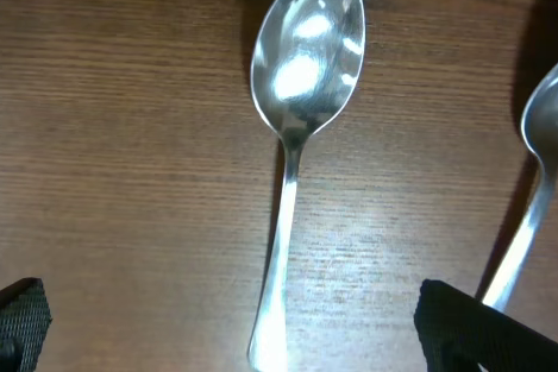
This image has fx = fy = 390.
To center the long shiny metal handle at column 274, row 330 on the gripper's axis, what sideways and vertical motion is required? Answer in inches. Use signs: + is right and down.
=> 0.9, 3.5
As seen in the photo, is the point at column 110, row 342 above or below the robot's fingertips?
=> below
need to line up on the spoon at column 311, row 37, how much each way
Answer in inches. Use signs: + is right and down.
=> 1.1, -2.1
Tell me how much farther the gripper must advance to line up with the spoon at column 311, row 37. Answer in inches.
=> 2.4
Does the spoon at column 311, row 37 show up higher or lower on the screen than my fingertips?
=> higher
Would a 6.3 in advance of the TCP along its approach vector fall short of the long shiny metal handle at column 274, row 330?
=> nope
